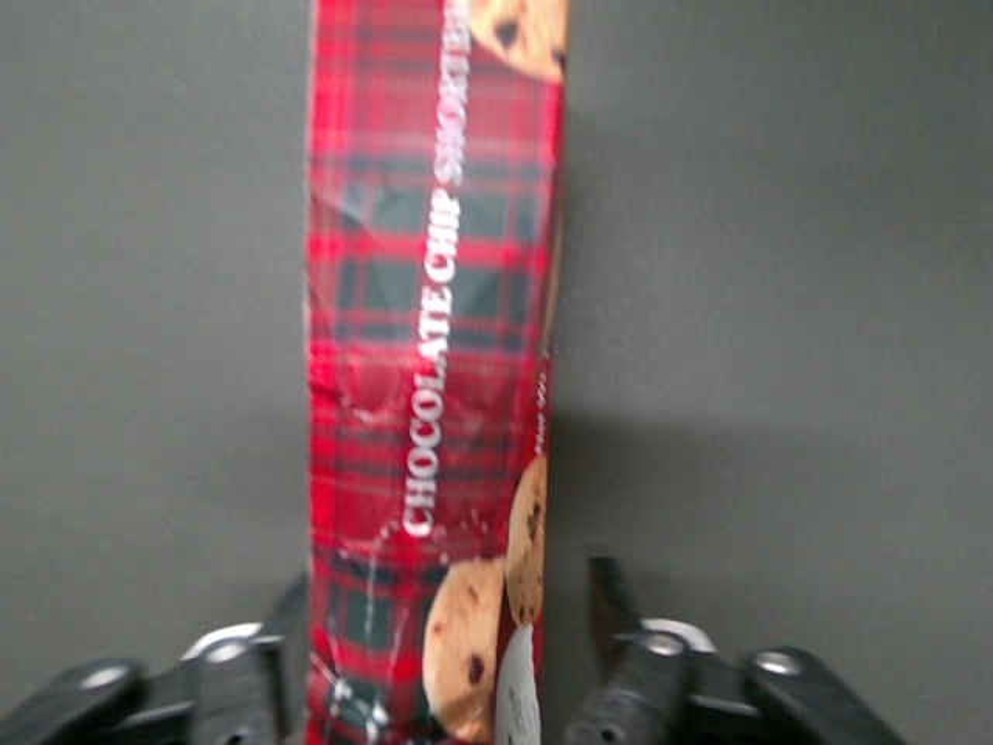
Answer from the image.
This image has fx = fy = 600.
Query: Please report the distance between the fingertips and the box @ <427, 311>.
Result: 10.2 centimeters
